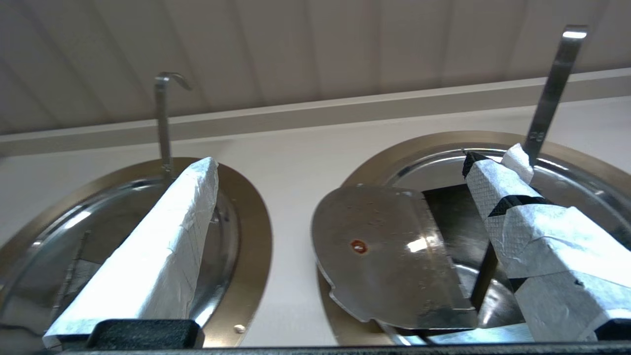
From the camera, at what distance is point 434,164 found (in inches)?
13.17

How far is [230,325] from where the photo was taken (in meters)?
0.245

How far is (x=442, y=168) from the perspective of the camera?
0.337 metres

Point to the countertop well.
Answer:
[390,154]
